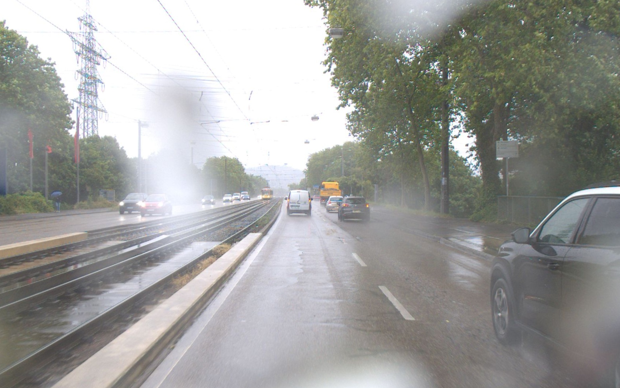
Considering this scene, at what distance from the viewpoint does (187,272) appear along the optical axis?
13567 mm

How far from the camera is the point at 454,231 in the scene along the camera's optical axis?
951 inches

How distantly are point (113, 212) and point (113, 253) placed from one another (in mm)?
47037

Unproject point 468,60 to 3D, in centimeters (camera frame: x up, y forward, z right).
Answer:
(468, 2328, 583)

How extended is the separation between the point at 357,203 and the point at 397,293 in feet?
85.2

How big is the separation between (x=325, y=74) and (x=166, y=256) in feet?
54.1

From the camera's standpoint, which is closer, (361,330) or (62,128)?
(361,330)

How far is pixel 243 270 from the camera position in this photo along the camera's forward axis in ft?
41.7

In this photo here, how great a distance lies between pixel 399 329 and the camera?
7.31m

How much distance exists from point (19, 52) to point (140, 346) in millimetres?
43809

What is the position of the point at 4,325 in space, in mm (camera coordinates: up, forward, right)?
(-1635, 8391, -3982)

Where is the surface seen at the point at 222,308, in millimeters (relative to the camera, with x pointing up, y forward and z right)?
(-1498, 8754, -1198)

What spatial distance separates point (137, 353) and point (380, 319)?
3.43 meters

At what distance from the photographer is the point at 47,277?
476 inches

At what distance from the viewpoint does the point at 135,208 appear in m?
52.0

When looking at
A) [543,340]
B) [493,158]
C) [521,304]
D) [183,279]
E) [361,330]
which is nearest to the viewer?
[543,340]

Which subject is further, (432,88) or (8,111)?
(432,88)

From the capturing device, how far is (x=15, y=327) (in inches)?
334

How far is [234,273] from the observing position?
12.4 m

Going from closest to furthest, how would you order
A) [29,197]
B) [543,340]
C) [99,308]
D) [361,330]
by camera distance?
[543,340]
[361,330]
[99,308]
[29,197]

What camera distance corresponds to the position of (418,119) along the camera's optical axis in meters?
43.5

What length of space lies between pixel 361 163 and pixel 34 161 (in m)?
33.0

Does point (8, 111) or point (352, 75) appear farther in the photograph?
point (8, 111)
